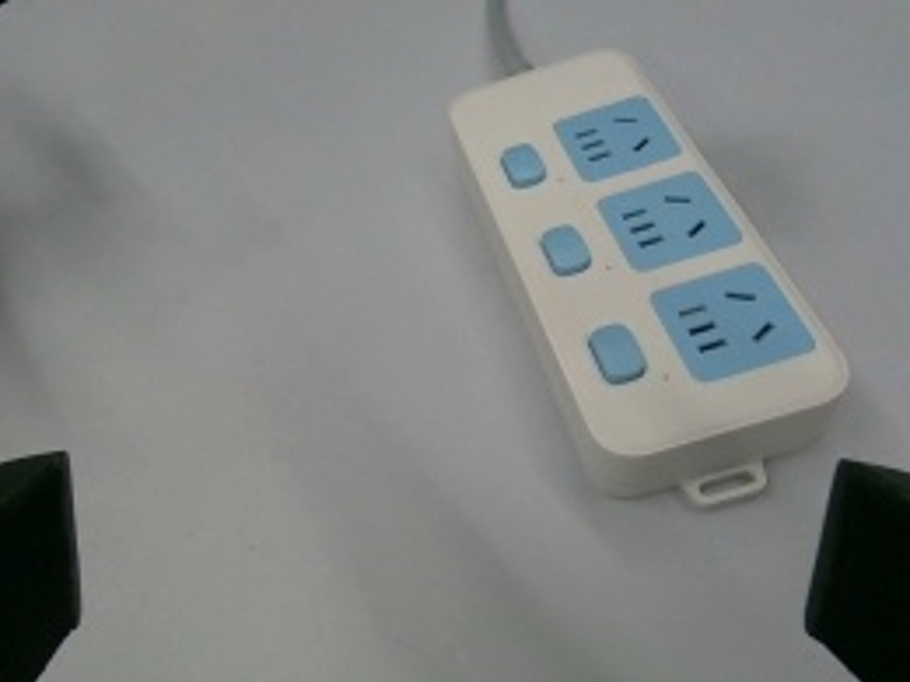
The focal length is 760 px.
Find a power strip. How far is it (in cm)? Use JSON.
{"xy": [691, 358], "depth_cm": 21.0}
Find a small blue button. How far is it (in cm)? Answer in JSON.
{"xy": [561, 243], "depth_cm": 23.8}
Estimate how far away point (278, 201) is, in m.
0.323
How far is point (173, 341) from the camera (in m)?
0.296
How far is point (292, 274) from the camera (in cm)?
30.0
